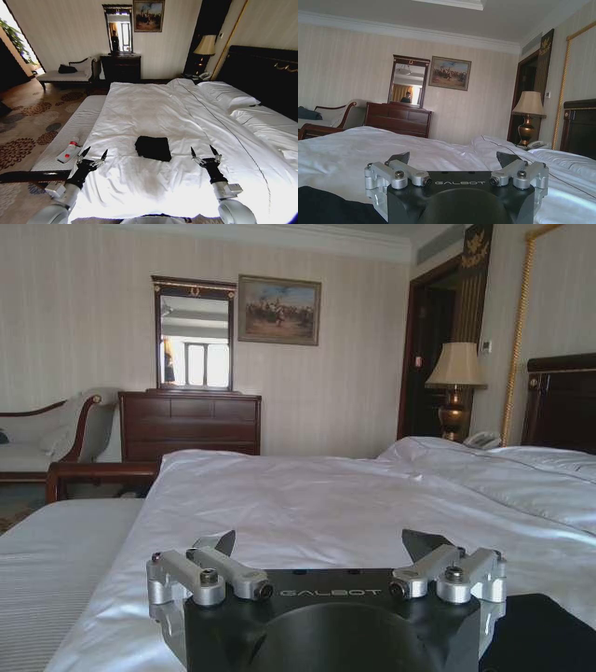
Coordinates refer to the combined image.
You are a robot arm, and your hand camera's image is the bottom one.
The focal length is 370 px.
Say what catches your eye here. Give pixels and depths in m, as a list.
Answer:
- clothes (541, 636): 0.495 m

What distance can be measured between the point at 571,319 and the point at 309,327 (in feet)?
7.170

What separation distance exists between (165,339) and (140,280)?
545 millimetres

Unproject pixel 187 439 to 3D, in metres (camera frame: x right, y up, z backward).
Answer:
(-0.948, 0.124, -3.102)

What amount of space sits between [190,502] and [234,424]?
2.200 meters

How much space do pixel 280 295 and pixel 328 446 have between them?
1565mm

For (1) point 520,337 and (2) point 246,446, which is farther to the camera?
(2) point 246,446

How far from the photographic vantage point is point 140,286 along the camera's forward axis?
3.253 metres

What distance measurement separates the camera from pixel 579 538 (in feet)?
2.864

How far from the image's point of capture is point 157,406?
3.011 meters

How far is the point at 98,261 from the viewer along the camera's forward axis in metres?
3.150

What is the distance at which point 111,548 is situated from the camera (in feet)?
3.676

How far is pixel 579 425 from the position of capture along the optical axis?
1.962 m

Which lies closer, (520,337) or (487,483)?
(487,483)

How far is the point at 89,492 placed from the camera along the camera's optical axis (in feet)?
10.060

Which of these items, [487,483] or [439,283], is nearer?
[487,483]

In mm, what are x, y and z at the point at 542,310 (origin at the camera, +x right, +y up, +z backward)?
(1487, 881, -2236)

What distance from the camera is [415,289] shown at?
144.41 inches
